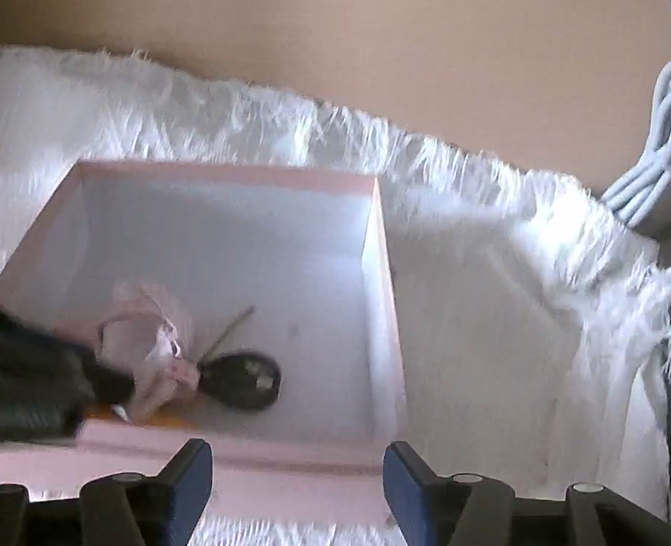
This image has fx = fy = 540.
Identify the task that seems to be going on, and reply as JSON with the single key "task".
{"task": "placing items into or taking them out of an open container"}
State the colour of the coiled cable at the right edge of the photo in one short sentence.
The coiled cable is a pale whitish grey.
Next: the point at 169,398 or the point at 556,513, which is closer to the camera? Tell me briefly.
The point at 556,513 is the nearer one.
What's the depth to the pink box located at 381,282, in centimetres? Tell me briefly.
Maybe 29.4 cm.
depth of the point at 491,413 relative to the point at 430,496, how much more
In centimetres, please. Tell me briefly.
My estimate is 20.3 cm.
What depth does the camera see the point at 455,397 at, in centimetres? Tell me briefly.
About 30.0 cm from the camera.
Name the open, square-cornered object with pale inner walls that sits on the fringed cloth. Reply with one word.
Box
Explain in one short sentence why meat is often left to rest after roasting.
Resting lets the juices settle back through the meat so it stays moist when cut.
